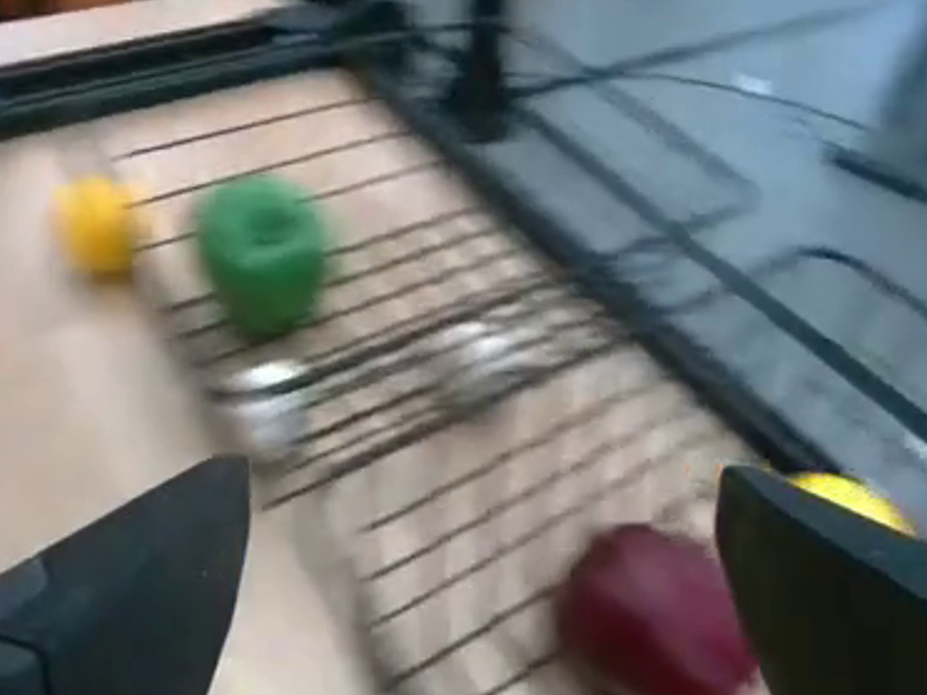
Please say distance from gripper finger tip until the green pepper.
34.1 centimetres
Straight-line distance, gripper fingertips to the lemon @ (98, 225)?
42.1 centimetres
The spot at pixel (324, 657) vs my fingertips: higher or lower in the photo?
lower
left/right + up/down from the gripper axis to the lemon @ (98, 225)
left: 19.7 centimetres; down: 3.8 centimetres
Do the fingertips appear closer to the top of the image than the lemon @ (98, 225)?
no
